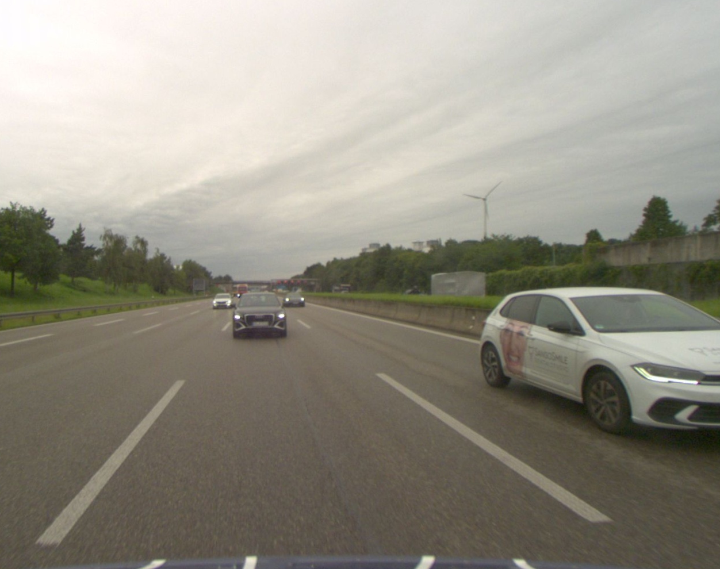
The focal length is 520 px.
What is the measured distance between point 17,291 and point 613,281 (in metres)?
62.0

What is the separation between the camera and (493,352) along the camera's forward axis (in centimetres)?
838

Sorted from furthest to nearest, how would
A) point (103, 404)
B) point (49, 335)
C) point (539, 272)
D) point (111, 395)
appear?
point (539, 272) > point (49, 335) > point (111, 395) > point (103, 404)

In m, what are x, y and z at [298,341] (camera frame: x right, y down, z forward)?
(-2.13, 1.83, 16.50)

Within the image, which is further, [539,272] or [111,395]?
[539,272]

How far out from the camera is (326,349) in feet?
47.1

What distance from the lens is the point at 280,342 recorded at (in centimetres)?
1599

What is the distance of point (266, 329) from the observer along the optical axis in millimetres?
19194

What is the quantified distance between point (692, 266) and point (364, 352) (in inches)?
1732

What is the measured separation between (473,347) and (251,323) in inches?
362

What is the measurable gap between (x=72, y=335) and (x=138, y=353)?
8115mm

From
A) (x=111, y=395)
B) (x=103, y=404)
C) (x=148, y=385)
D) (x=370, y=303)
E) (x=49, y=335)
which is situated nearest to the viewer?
(x=103, y=404)

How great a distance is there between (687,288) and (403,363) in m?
46.2

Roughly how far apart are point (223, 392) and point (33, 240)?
51013mm

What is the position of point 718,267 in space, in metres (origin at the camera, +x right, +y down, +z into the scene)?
(26.25, -1.18, 46.67)

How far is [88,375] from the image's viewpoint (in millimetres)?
9948

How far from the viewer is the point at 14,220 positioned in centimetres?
4625

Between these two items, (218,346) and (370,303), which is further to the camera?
(370,303)

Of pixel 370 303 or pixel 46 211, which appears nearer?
pixel 370 303

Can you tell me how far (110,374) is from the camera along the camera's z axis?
400 inches

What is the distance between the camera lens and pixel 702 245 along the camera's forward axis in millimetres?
49245

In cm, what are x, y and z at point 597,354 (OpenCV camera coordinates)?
(314, 99, 814)

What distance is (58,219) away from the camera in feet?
185
